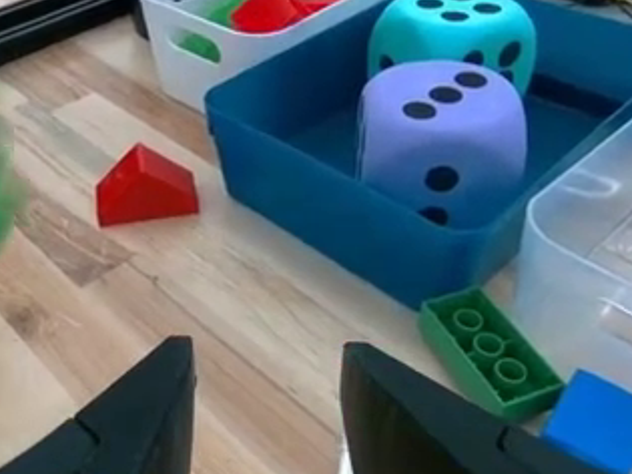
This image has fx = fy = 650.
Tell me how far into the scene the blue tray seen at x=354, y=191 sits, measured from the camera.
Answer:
13.0 in
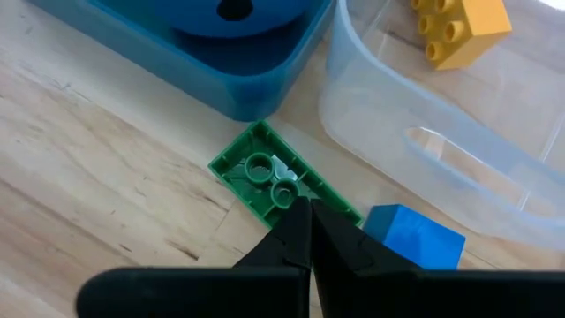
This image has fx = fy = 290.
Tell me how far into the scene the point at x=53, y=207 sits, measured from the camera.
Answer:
5.5 in
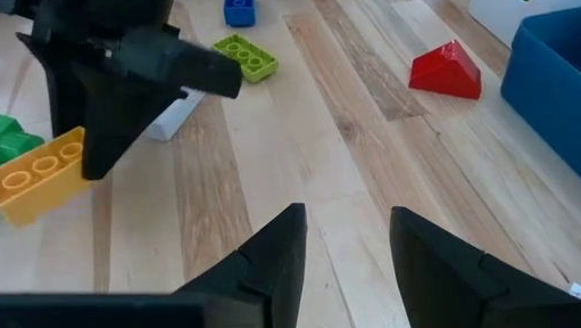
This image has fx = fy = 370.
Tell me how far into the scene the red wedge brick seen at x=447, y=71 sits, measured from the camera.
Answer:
12.4 in
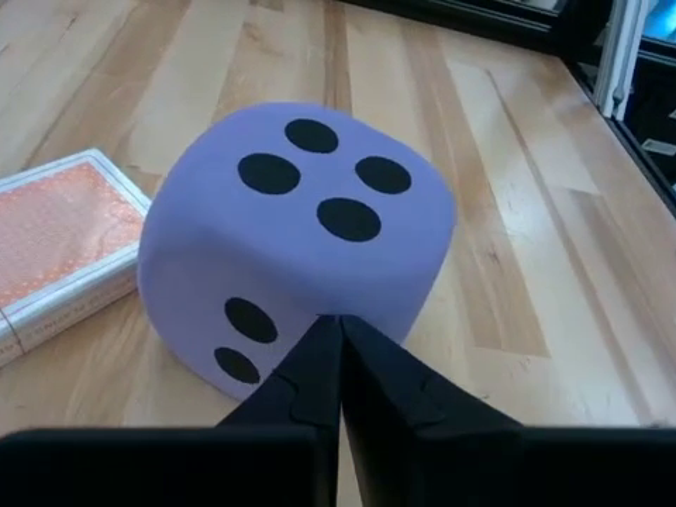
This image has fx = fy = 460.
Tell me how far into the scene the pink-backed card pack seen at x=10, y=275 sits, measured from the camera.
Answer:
5.8 in
